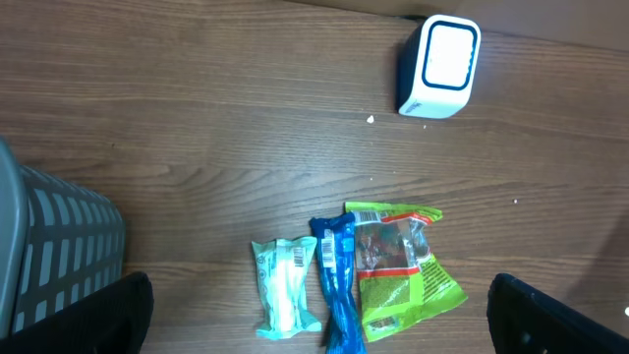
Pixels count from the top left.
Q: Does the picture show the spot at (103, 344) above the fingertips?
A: No.
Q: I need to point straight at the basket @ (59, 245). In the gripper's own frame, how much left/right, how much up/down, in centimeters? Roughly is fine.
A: Go 17 cm left and 6 cm down.
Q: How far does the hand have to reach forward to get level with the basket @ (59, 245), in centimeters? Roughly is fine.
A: Still 10 cm.
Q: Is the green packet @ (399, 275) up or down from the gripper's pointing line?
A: Move the gripper down.
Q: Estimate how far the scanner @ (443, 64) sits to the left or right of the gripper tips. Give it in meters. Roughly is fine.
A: Roughly 0.17 m right.
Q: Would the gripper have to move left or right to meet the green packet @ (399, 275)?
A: Right!
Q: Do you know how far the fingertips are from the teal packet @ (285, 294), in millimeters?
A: It measures 316 mm.
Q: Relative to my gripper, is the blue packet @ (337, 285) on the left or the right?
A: Right!
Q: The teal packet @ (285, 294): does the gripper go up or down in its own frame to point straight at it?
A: It's down in the gripper's frame.
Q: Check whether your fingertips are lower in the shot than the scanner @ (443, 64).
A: Yes.
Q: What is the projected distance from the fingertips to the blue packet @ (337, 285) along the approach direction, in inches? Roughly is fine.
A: 9 in from the fingertips.
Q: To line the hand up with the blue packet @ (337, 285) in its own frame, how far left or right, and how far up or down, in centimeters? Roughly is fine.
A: You'd move 3 cm right and 23 cm down.
